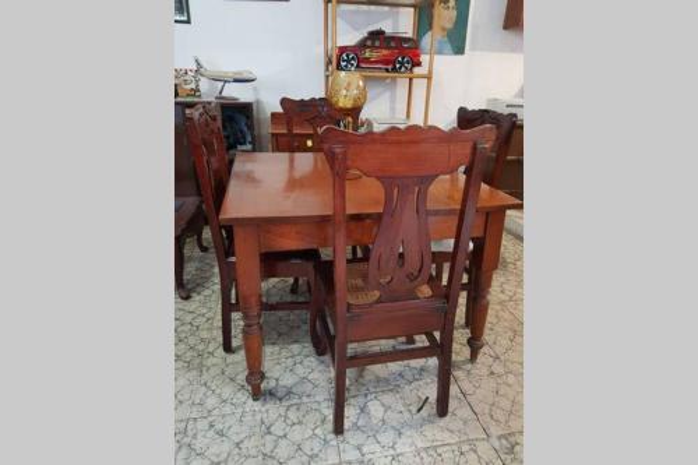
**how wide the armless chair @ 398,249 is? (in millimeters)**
Just about 410mm.

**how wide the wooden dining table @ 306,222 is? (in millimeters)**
Just about 978mm.

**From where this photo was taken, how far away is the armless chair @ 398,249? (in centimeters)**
145.8cm, roughly.

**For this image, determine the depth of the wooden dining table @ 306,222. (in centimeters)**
About 154.2cm.

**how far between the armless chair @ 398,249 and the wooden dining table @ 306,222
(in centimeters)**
Around 31.3cm, point to point.

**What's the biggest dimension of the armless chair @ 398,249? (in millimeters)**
around 967mm

